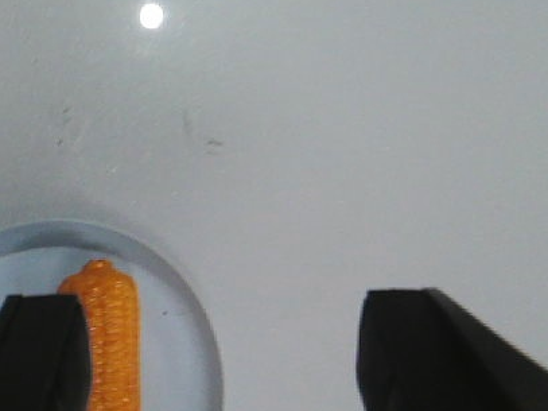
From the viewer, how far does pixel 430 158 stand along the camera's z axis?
42.7 cm

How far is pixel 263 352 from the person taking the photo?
15.00 inches

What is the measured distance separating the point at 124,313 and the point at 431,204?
20.1 cm

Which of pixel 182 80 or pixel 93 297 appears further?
pixel 182 80

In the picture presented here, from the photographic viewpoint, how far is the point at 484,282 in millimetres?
418

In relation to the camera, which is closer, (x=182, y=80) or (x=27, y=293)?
(x=27, y=293)

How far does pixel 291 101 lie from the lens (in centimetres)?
41.5

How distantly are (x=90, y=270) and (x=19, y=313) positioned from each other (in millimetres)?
239

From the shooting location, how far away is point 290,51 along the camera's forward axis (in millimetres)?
422

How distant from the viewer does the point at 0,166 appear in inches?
14.55

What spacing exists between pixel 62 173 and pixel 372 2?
23.0 centimetres

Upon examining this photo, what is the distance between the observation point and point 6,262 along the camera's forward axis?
35.9cm

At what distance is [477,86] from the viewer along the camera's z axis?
1.457 feet

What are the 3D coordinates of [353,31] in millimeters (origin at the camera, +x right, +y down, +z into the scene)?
(52, -113, 434)

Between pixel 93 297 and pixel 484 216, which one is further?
pixel 484 216

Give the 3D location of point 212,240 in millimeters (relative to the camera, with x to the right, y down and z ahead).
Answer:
(-36, 20, 387)

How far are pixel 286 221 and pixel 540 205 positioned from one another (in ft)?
0.535
